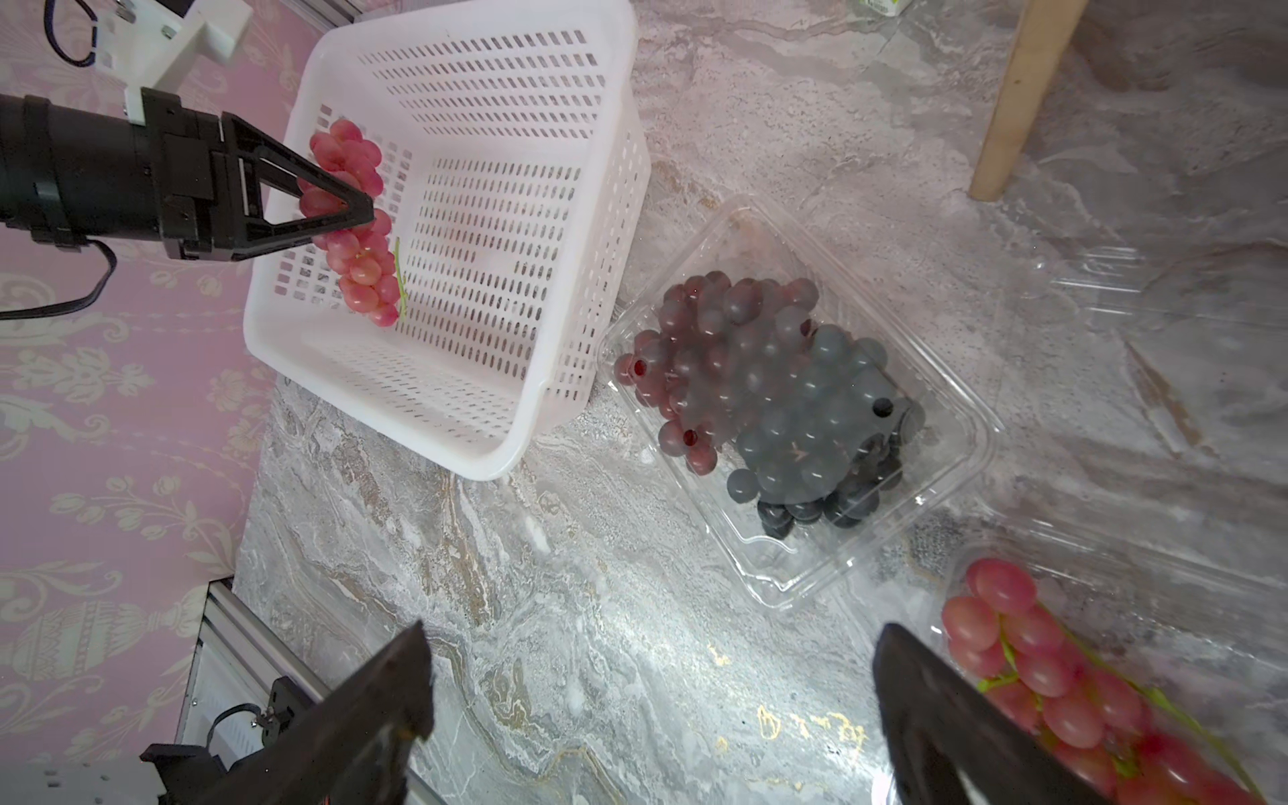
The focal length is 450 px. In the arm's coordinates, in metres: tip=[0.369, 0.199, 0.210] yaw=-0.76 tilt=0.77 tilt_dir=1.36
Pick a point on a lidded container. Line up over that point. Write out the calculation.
Lidded container: at (787, 579)
Spot straight below the gripper: (797, 540)
Error right in the image ≈ -0.008 m
Error up in the image ≈ -0.021 m
Image right, in the arm's axes = (cos(yaw), sin(yaw)) = (cos(-0.76), sin(-0.76)) = (0.725, -0.689)
Image up, in the arm's axes = (-sin(yaw), cos(yaw)) = (0.689, 0.725)
Move = error right × image right + error up × image up = -0.008 × (0.725, -0.689) + (-0.021) × (0.689, 0.725) = (-0.020, -0.010) m
Goal = tip + move = (0.369, 0.199) + (-0.020, -0.010) = (0.349, 0.189) m
Distance to move = √((-0.020)² + (-0.010)²) = 0.022 m
Lined up before moving (within 0.02 m)? 0.022 ≥ 0.02, so no
